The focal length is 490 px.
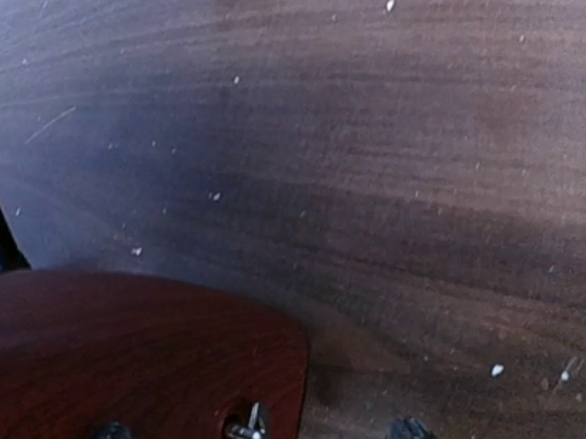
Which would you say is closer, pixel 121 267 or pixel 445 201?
pixel 445 201

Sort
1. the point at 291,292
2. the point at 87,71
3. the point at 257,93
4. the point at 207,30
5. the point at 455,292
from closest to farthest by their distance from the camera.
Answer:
the point at 455,292, the point at 291,292, the point at 257,93, the point at 207,30, the point at 87,71

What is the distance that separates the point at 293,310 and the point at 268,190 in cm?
5.0

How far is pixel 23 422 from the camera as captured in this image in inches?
3.06

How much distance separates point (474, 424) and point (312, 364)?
59 millimetres

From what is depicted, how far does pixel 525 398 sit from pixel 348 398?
57 mm

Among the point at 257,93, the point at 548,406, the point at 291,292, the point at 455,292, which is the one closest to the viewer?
the point at 548,406

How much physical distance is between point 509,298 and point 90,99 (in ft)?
0.837

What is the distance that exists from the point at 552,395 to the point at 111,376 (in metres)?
0.122

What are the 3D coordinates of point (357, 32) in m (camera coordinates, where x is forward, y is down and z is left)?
(0.197, -0.080, -0.029)

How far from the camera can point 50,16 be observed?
35.0 centimetres

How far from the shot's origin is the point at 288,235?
18.3cm

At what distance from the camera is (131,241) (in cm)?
22.0

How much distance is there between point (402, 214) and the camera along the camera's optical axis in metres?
0.165

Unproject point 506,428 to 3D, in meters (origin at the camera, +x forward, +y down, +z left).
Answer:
(0.128, 0.063, -0.065)

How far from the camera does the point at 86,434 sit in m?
0.088

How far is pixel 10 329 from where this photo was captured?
8.9 cm

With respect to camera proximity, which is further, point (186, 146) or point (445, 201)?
point (186, 146)

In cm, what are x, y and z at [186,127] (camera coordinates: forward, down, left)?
(22.6, -4.4, 5.1)

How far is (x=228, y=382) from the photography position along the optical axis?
0.420 feet

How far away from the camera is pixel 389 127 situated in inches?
6.97

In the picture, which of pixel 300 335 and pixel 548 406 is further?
pixel 300 335
